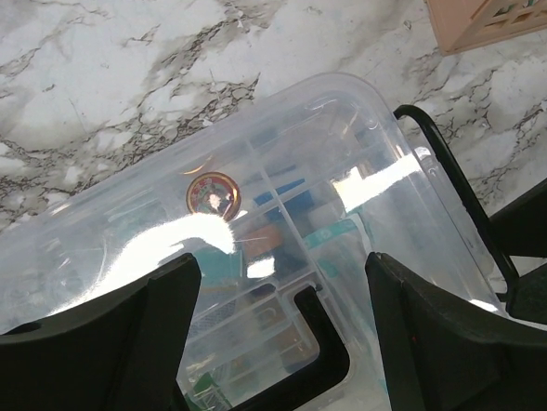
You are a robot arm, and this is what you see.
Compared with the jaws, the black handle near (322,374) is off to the right.
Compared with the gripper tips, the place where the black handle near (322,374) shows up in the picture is lower.
